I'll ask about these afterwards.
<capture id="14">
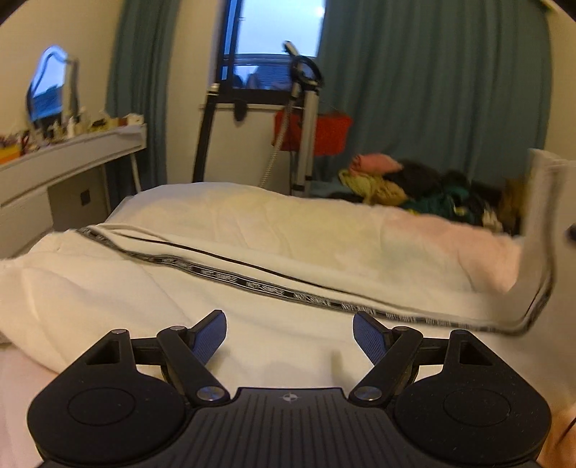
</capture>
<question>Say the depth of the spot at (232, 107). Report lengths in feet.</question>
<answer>5.1 feet.</answer>
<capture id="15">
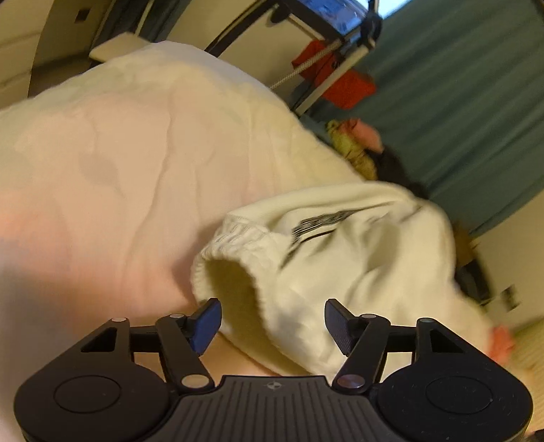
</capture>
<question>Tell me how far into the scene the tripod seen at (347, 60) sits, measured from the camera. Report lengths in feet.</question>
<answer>2.8 feet.</answer>
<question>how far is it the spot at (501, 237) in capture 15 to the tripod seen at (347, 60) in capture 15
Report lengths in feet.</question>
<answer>6.0 feet.</answer>
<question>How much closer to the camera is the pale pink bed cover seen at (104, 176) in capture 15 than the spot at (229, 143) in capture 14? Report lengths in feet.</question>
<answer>4.9 feet.</answer>
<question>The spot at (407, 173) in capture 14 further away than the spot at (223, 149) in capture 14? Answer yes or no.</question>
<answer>No.</answer>
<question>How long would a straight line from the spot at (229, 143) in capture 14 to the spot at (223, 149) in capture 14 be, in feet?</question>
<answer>0.2 feet.</answer>
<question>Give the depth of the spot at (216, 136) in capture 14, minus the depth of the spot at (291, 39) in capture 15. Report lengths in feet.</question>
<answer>1.1 feet.</answer>
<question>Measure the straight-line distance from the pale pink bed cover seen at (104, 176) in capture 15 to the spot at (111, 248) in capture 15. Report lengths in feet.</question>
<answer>0.2 feet.</answer>
